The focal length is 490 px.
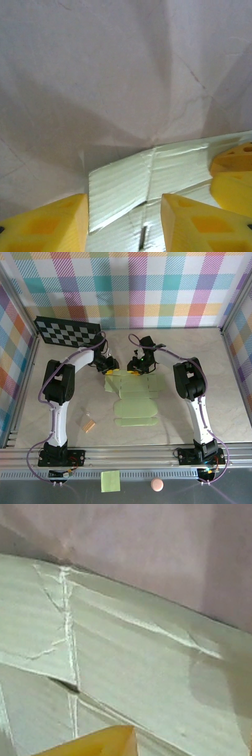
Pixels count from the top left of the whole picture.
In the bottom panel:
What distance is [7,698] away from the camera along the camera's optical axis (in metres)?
0.170

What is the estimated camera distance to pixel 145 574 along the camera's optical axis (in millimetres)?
98

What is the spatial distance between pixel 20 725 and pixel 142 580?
0.092 meters

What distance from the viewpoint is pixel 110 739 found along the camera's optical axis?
0.285ft

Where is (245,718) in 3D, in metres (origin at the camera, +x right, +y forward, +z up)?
(0.023, 0.093, -0.017)

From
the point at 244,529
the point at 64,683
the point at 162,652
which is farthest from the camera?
the point at 64,683

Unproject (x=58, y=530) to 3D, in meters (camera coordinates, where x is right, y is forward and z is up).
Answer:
(-0.015, 0.113, 0.023)

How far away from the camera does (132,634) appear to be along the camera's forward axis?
0.107 metres

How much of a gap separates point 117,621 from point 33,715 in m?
0.065

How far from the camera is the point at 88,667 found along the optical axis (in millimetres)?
125

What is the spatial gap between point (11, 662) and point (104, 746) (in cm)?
6.8

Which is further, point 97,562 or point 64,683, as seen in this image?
point 64,683

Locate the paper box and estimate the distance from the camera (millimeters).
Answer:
(157, 660), 105 millimeters

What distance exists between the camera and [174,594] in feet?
0.308

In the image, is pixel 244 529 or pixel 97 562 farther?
pixel 97 562

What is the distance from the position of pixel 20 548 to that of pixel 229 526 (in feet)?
0.224

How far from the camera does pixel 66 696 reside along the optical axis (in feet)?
0.456

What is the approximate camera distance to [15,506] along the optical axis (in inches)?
4.85
